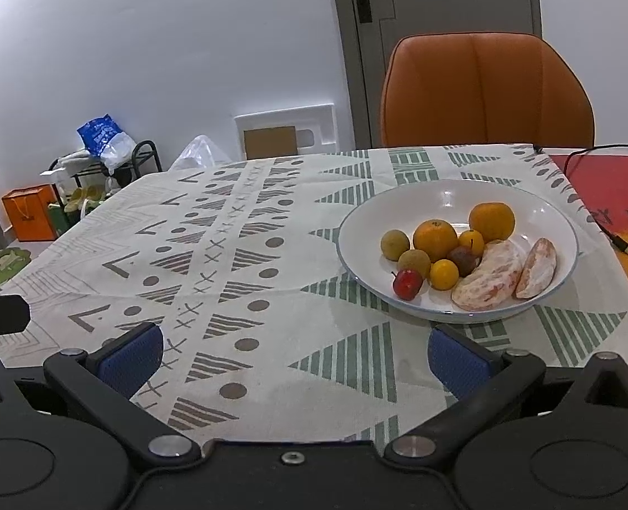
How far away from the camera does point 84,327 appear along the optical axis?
35.1 cm

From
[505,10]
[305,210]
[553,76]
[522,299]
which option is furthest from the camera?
[505,10]

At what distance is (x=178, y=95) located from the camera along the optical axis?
1818mm

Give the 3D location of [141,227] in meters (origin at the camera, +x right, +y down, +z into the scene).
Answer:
(-0.226, -0.034, 0.512)

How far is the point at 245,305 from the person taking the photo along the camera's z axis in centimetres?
35.5

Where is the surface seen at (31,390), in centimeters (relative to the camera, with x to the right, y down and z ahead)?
(-6.1, 3.1, 7.2)

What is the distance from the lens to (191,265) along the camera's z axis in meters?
0.42

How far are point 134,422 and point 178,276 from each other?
0.36 meters

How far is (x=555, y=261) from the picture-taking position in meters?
0.29

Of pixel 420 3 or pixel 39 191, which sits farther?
pixel 39 191

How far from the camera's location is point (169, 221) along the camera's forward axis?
0.51 metres

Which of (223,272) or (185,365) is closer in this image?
(185,365)

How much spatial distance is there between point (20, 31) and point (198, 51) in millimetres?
1185

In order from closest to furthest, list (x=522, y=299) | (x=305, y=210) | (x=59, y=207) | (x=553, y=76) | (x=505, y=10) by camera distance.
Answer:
(x=522, y=299) < (x=305, y=210) < (x=553, y=76) < (x=505, y=10) < (x=59, y=207)

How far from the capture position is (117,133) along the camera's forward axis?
6.229 feet

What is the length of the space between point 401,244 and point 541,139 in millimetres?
641

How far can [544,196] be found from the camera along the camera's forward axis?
1.385ft

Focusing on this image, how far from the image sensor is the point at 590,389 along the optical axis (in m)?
0.07

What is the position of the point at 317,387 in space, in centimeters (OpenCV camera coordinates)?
(0.3, 8.8, 26.7)

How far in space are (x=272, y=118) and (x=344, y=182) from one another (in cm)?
138.4

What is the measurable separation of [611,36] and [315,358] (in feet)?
4.33

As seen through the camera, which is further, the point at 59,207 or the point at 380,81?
the point at 59,207

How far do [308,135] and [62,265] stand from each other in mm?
1504
